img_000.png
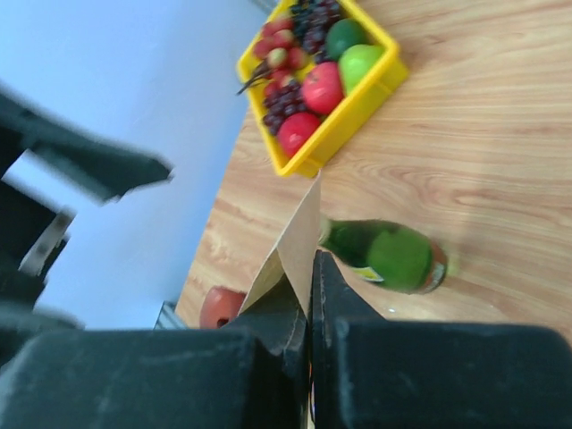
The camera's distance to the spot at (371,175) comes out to 0.524 m.
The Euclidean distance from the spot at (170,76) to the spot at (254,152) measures 0.236 m.
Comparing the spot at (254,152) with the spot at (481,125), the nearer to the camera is the spot at (481,125).
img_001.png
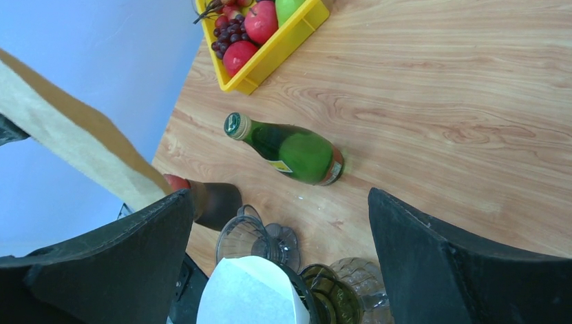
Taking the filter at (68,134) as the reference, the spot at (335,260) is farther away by 0.240 m.
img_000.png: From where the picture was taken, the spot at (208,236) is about 0.833 m away.
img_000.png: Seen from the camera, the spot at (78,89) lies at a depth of 0.722 m.
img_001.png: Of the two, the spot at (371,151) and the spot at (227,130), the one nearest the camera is the spot at (227,130).
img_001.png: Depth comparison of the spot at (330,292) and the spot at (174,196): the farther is the spot at (330,292).
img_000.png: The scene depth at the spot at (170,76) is 0.803 m.
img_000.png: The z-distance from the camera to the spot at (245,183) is 0.774 m.
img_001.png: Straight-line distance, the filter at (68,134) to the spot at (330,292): 0.243 m.
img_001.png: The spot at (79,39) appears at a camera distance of 0.658 m.
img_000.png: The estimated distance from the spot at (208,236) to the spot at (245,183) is 0.153 m.
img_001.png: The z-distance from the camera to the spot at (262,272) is 0.220 m.
